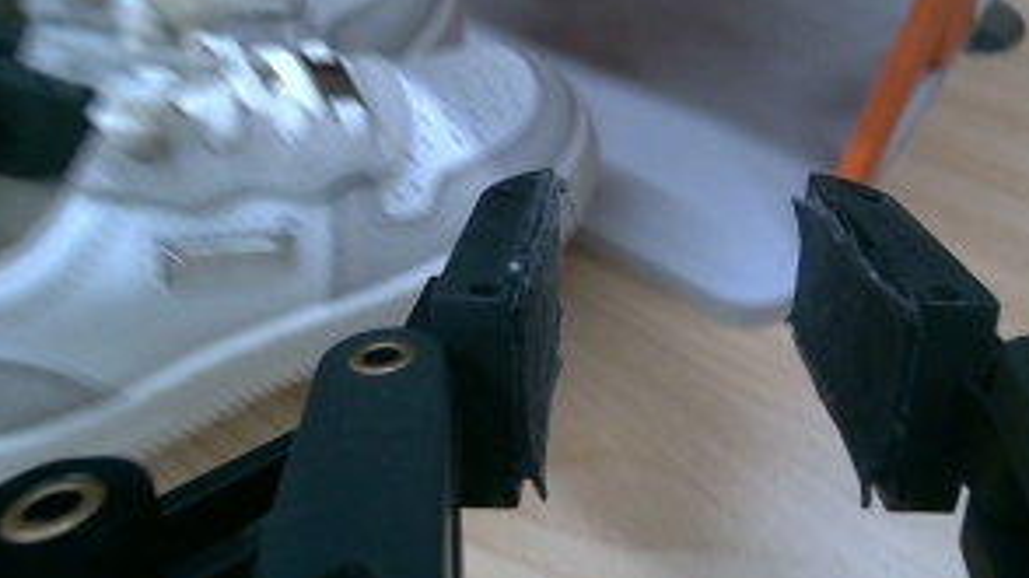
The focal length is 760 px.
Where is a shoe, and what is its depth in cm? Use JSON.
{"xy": [106, 303], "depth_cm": 14.3}
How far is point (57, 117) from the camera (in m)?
0.15
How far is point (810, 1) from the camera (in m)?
0.33
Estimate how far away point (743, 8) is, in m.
0.33
